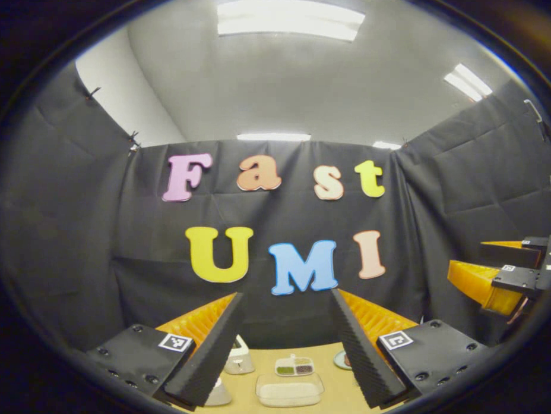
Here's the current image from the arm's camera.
Estimate depth: point (261, 294). (Unit: mm)
884
distance camera point (291, 322)
(Unit: mm)
838
What distance is point (278, 235) from the camera at in mm?
957
Is point (211, 80) farther from the camera than point (154, 195)? (Y/N)
Y
At what distance from the camera does point (174, 162) appear in mm?
1109
Depth reading at point (210, 289) in mm?
865
